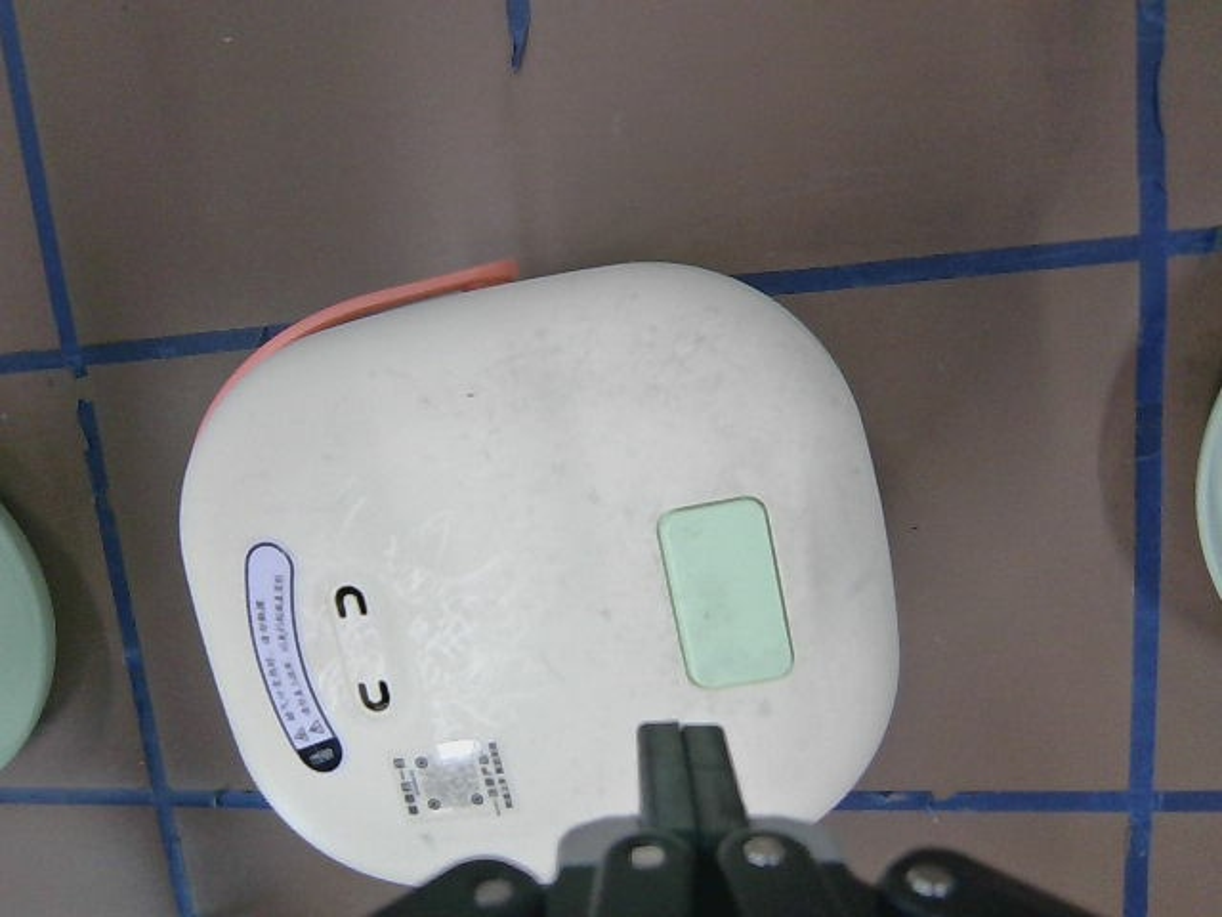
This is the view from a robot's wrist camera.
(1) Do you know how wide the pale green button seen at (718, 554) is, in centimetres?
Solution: Approximately 2.5 cm
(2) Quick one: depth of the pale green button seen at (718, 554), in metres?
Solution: Approximately 0.204 m
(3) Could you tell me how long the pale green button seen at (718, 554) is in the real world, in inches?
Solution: Approximately 1.7 in
